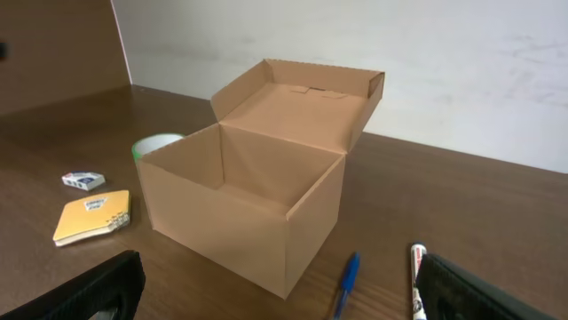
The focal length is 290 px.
**Question:** Which is nearest the camera out of the spot at pixel (165, 16) and the spot at pixel (508, 287)?
**Answer:** the spot at pixel (508, 287)

**Question:** Along the viewing direction, how far away is the spot at pixel (335, 202)?
**Answer:** roughly 34.0cm

**Question:** Would you say the spot at pixel (270, 25) or the spot at pixel (122, 92) is farther from the camera?
**Answer:** the spot at pixel (122, 92)

**Question:** Estimate the camera's range to the spot at pixel (287, 295).
**Answer:** roughly 27.9cm

**Question:** Looking at this photo, what's the depth of the spot at pixel (355, 73)?
**Answer:** roughly 37.7cm

**Question:** What's the as-the-crow-flies distance from the spot at pixel (287, 295) to the spot at pixel (508, 287)?
**Answer:** roughly 22.5cm

**Question:** How far off is the spot at pixel (335, 202) from the spot at pixel (355, 73)?
**Answer:** roughly 17.1cm

**Question:** Give me the direct distance from the spot at pixel (270, 25) to the spot at pixel (165, 16).
**Answer:** roughly 34.3cm

